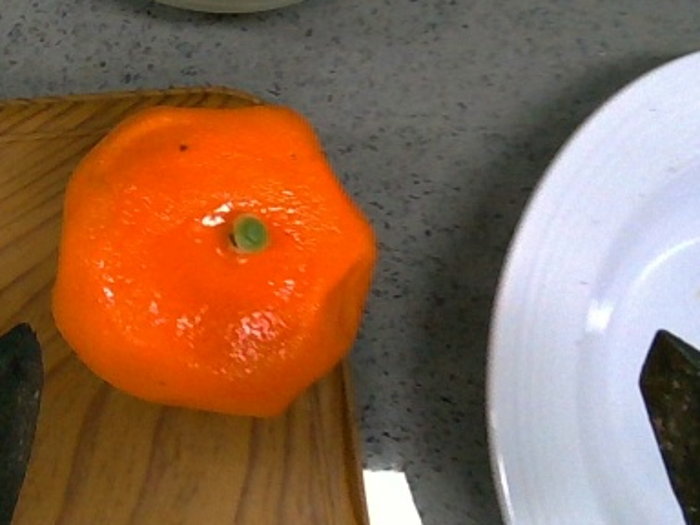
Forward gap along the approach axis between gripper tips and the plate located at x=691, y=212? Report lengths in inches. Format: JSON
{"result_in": 4.7}
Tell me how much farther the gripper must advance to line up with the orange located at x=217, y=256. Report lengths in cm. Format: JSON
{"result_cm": 4.2}
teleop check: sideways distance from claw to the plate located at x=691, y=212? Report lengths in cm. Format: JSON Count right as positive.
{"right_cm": 12.3}
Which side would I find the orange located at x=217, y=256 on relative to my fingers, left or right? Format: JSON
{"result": "left"}
